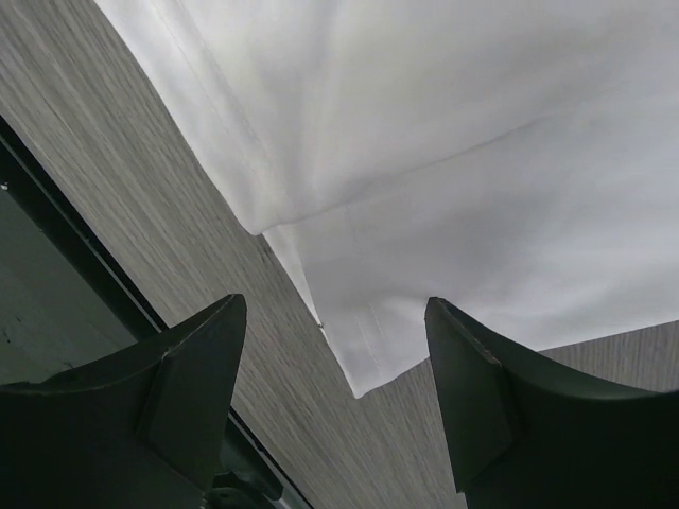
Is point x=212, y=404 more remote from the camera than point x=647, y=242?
No
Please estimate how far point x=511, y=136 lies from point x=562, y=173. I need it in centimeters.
2.2 centimetres
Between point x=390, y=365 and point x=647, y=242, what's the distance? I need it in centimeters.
10.1 centimetres
